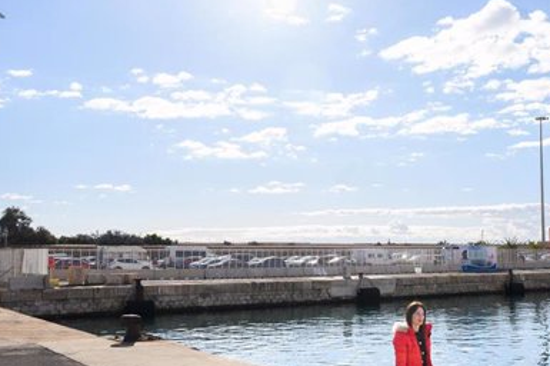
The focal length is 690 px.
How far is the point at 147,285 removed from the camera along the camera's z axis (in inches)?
1492

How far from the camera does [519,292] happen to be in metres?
49.9

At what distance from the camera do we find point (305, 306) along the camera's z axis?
4216cm

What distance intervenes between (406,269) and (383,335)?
89.5ft

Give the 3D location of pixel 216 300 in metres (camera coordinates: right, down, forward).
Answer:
(-3.25, 6.66, 39.05)

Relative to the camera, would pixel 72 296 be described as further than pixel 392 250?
No

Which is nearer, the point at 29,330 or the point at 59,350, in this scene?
the point at 59,350

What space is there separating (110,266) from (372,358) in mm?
26192

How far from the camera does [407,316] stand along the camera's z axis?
283 inches

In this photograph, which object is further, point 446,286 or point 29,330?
point 446,286

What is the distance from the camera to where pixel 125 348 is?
1685cm

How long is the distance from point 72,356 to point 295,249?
5333 centimetres

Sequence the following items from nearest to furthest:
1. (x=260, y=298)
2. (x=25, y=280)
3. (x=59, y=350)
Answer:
1. (x=59, y=350)
2. (x=25, y=280)
3. (x=260, y=298)

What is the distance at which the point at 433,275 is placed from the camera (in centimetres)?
5144

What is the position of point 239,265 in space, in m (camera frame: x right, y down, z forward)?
(-2.59, 6.12, 51.36)

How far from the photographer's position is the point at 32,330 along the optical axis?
2044 centimetres

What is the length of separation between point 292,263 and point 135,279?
1592cm

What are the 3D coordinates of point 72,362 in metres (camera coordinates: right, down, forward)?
(-4.16, 3.71, 14.55)

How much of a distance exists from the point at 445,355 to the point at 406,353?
54.3 ft

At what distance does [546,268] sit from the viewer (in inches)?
2504

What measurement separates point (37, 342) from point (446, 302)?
105ft

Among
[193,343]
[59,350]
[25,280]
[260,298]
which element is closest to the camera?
[59,350]

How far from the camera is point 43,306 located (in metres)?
33.9
